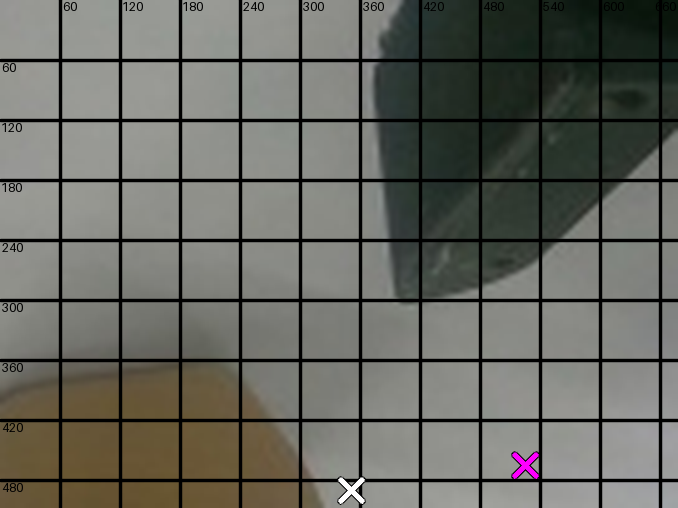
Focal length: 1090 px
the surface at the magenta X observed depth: 28.2 cm.
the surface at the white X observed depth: 25.7 cm.
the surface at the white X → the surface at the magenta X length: 4.8 cm.
